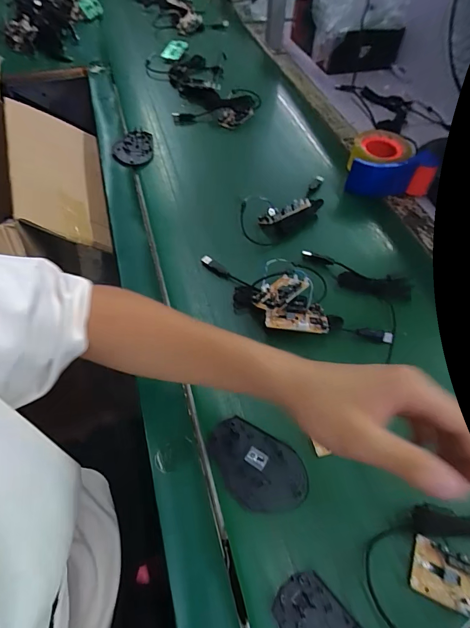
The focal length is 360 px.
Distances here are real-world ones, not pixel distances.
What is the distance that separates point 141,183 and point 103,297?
16.04 inches

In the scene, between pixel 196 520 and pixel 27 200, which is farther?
pixel 27 200

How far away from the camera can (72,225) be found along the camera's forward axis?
1.996 feet

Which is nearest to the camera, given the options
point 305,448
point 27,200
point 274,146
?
point 305,448

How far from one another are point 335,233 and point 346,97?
19.75 inches

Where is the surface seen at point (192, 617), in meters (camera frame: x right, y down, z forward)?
(-0.038, 0.265, 0.316)

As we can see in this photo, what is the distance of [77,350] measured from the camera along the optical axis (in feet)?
1.097

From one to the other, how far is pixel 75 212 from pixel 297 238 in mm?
382

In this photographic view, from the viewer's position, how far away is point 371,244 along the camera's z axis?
0.596 meters

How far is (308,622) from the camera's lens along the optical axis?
0.309 m

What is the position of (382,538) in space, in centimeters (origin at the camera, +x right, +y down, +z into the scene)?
(14.3, 21.7, 34.9)

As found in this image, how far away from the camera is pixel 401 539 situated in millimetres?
350

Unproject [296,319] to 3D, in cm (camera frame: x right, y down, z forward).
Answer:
(7.8, 0.7, 46.5)

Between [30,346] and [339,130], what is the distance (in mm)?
775

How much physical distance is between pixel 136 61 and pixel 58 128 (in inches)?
15.31

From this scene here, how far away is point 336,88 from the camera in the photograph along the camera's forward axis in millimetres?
895

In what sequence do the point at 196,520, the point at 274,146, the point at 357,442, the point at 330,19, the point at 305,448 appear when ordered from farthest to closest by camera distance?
the point at 330,19 > the point at 274,146 > the point at 305,448 > the point at 196,520 > the point at 357,442

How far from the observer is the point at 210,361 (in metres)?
0.293

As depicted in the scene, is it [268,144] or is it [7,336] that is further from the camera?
[268,144]

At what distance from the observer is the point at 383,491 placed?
0.367m

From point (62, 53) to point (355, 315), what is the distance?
108.4 centimetres

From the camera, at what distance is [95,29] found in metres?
1.084

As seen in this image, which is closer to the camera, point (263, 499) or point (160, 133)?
point (263, 499)
